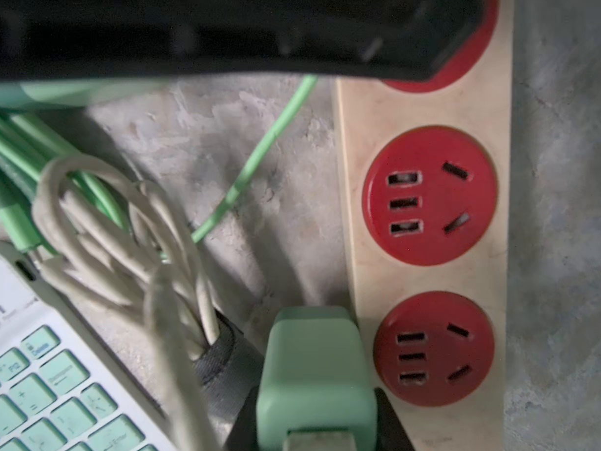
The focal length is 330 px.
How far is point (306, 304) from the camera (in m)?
0.132
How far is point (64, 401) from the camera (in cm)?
13.6
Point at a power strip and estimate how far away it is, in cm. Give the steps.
Location: (428, 278)
Opposite edges: (342, 204), (509, 207)
Span in pixels = √((509 − 342)² + (207 − 204)²) = 167 px
Real span ≈ 4.6 cm
Depth = focal length × real span / span in pixels = 330 × 4.6 / 167 = 9.1 cm
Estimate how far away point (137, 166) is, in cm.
11.9
